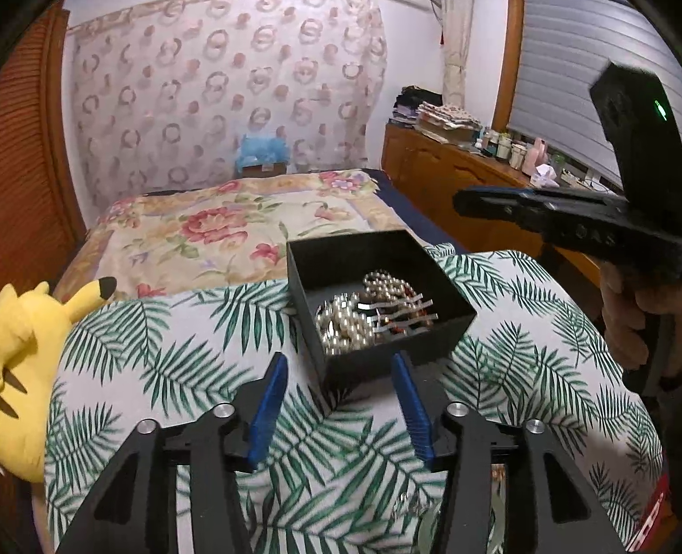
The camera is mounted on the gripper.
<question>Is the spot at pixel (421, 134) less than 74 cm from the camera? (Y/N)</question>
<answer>N.</answer>
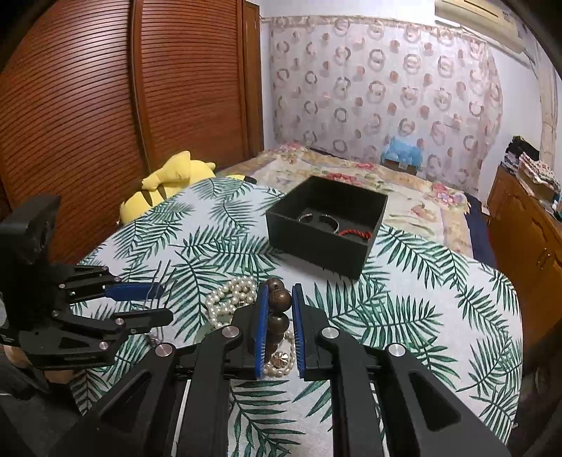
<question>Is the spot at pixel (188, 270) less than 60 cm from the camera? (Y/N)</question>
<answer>Y.</answer>
